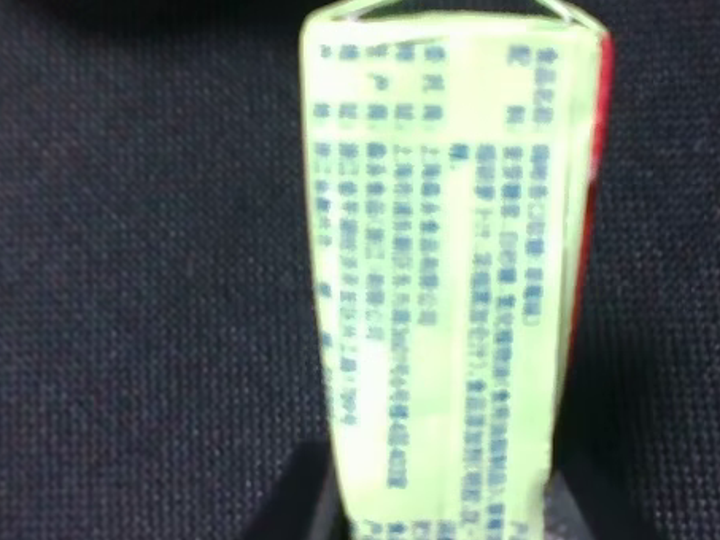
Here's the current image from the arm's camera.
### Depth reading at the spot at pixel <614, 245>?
Roughly 16.7 cm

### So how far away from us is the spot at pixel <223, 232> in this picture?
Roughly 17.7 cm

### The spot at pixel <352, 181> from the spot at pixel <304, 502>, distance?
Roughly 3.0 cm

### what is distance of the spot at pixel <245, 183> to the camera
Roughly 17.8 cm

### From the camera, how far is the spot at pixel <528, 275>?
Roughly 8.7 cm

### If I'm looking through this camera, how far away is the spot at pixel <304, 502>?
Roughly 9.0 cm

